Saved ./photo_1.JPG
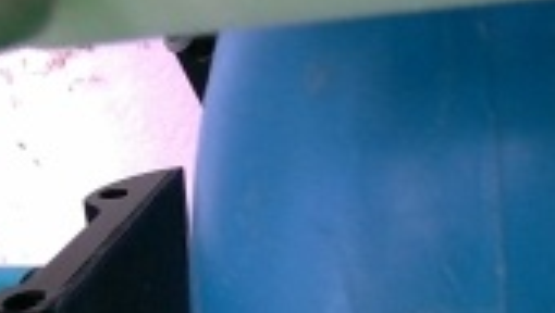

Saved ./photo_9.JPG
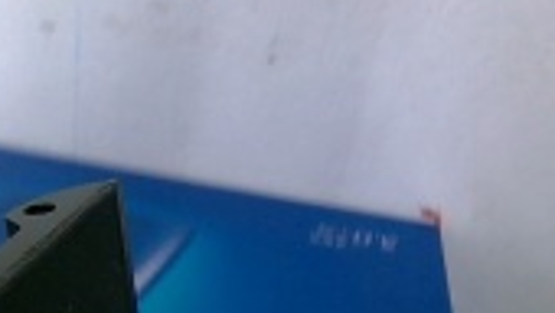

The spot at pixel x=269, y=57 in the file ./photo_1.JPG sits 67 millimeters from the camera.
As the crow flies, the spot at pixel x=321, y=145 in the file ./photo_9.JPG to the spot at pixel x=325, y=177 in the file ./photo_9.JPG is 14 millimeters.
